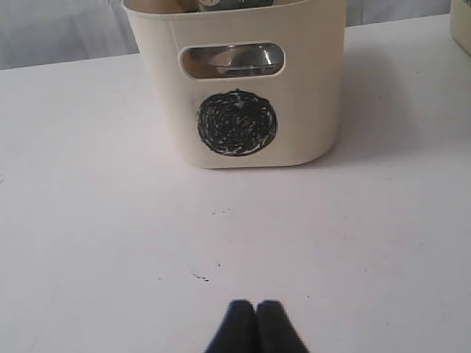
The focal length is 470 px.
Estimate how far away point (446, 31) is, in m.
0.62
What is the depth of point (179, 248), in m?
0.36
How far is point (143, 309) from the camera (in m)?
0.32
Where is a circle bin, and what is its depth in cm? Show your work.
Location: (247, 81)
Edges: (153, 83), (340, 83)
Apparent span = 340 - 153 = 187 px
Actual span ≈ 15.4 cm
Distance from the camera = focal length * actual span / apparent span = 470 * 15.4 / 187 = 38.7 cm
